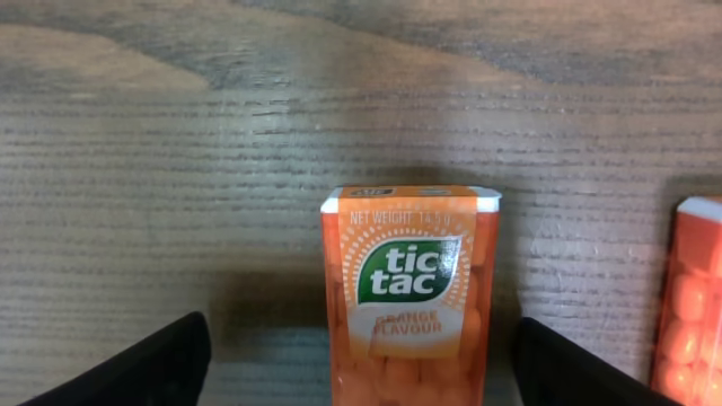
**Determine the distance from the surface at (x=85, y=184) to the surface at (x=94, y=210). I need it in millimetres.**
Close to 7 mm.

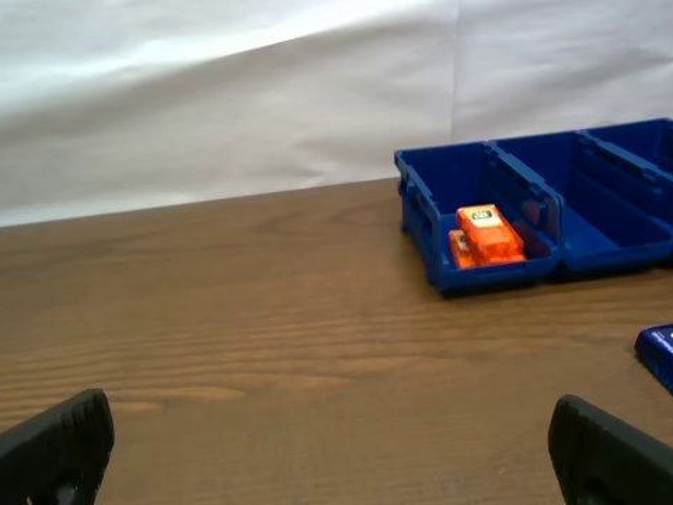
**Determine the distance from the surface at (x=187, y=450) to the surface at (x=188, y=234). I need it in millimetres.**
Close to 304 mm.

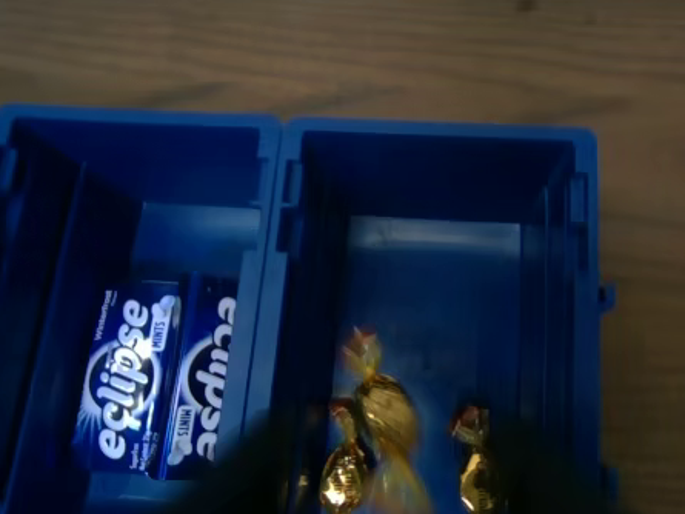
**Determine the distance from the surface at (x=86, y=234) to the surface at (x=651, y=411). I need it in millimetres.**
Close to 250 mm.

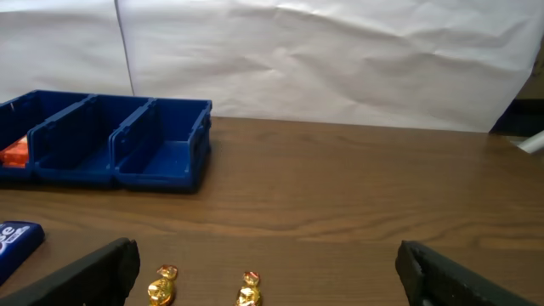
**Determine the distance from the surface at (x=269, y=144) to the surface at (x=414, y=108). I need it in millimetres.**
Close to 339 mm.

